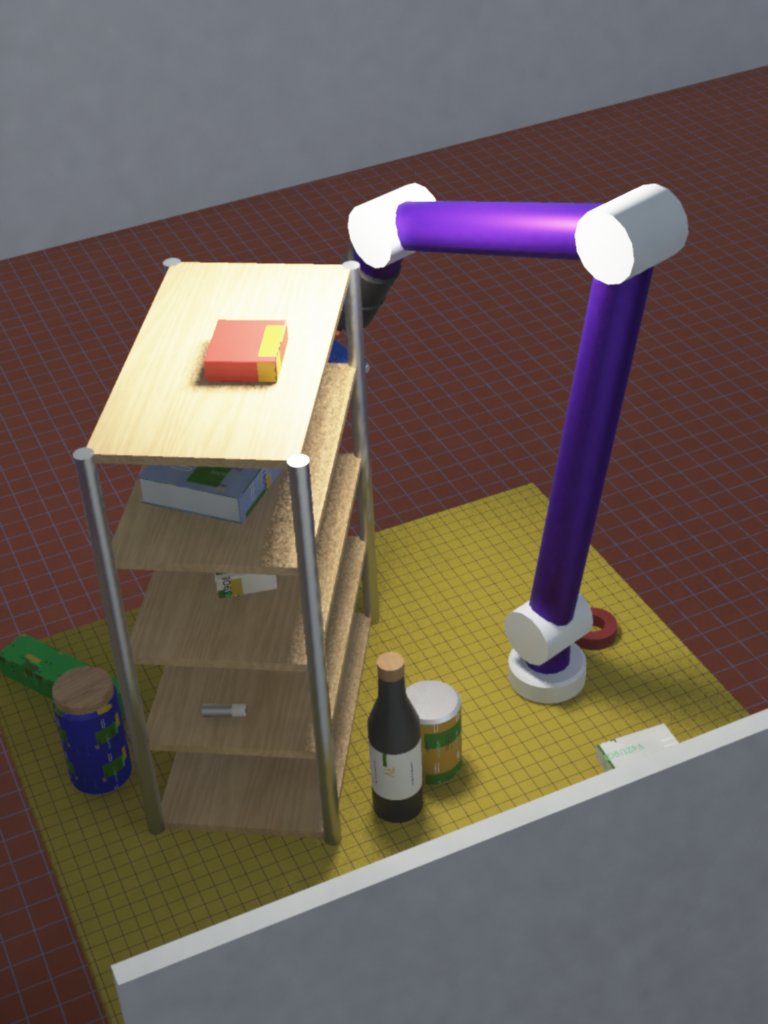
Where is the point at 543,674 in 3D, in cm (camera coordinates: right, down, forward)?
(20.2, 20.6, 194.1)

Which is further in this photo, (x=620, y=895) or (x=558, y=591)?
(x=558, y=591)

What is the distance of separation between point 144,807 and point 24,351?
97.47 inches

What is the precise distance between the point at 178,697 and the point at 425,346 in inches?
91.05

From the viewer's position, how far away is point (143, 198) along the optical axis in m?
4.553

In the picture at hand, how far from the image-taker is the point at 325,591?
5.625 ft

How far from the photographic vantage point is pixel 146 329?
1.666 metres

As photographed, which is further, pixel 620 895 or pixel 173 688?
pixel 173 688

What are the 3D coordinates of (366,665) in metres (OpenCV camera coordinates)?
(-0.023, 0.202, 2.019)

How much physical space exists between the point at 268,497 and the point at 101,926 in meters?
0.516

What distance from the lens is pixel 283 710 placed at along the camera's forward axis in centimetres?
175.5

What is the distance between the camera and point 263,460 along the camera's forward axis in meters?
1.463

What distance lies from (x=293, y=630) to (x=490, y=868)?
1.478ft

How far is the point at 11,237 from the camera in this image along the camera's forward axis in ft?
14.527

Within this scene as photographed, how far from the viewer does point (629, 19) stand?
16.432ft

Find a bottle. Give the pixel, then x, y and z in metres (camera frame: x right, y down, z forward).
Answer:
(394, 746), at (0.012, 0.264, 1.724)

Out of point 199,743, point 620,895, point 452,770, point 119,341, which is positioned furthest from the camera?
point 119,341

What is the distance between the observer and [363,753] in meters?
1.893

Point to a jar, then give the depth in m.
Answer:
(91, 730), 1.785 m
